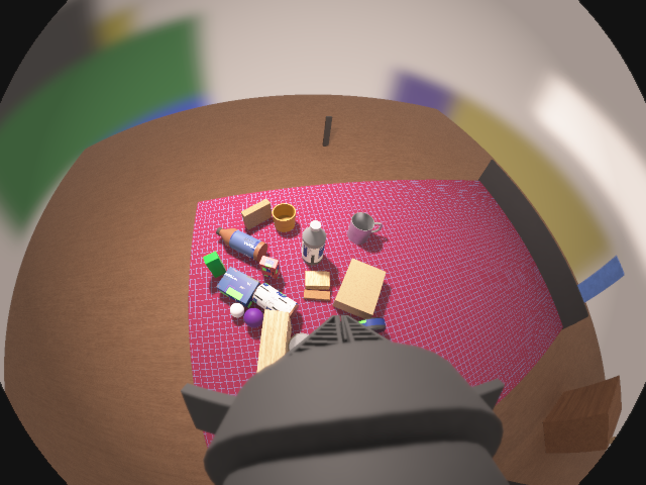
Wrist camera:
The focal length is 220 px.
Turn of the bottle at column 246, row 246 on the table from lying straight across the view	24°
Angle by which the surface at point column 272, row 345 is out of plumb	90°
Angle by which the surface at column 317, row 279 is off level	0°
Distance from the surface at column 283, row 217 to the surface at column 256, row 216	4.0 in
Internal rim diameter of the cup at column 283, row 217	3.0 in
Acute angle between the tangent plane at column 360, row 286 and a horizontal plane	0°
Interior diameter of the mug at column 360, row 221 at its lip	3.1 in
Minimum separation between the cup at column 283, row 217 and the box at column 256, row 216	0.7 in
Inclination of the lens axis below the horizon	55°
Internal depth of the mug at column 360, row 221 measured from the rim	3.1 in
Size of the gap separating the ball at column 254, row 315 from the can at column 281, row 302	0.4 in
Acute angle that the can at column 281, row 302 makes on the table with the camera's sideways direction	31°
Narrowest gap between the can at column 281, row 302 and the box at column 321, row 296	1.4 in
